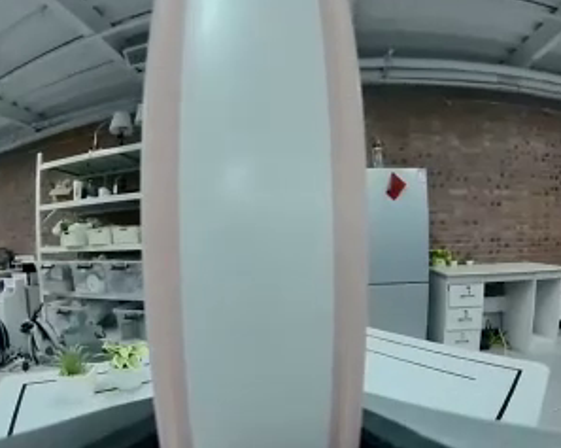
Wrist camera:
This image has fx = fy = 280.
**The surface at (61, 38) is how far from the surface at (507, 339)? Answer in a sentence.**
The surface at (507, 339) and the surface at (61, 38) are 5.13 metres apart.

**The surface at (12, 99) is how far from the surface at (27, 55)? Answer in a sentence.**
The surface at (27, 55) and the surface at (12, 99) are 1.09 metres apart.

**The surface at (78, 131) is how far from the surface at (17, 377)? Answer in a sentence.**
The surface at (17, 377) and the surface at (78, 131) are 3.81 metres apart.

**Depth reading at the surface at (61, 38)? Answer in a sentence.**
The distance between the lens and the surface at (61, 38) is 2.01 metres.

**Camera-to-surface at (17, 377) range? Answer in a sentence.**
The distance between the lens and the surface at (17, 377) is 0.36 metres.

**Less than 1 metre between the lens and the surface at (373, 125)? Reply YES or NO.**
NO

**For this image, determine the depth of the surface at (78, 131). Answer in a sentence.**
From the lens, the surface at (78, 131) is about 3.15 metres away.

